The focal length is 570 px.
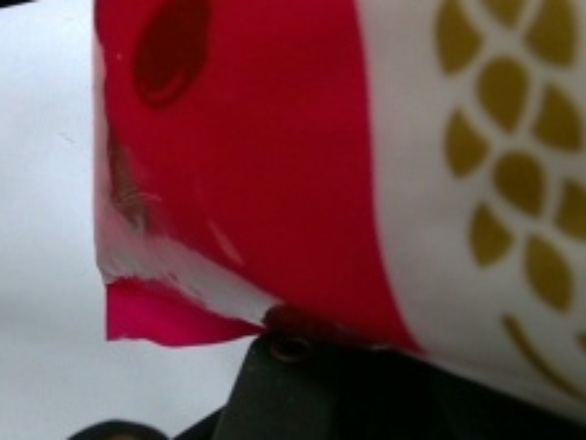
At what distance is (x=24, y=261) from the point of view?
22.0cm

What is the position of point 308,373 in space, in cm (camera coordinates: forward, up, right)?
(7.1, -1.9, 0.2)

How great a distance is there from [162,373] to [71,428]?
31mm

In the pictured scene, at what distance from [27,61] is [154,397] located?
22.9cm

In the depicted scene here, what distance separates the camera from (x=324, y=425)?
0.06 meters

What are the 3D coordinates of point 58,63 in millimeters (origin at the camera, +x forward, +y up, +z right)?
(319, 89, -133)

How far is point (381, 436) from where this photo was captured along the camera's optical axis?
80mm

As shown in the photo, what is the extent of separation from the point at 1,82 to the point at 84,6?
9.2 cm

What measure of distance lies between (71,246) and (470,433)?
0.645 ft

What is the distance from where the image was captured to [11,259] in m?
0.22

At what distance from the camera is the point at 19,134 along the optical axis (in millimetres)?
275

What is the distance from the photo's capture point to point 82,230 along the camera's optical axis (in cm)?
23.1

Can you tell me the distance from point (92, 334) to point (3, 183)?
0.319 ft

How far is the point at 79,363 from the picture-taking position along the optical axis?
18.9 cm

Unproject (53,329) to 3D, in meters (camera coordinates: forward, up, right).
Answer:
(0.199, -0.038, -0.084)

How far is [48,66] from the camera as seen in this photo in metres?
0.32

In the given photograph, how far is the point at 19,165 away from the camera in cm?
26.0
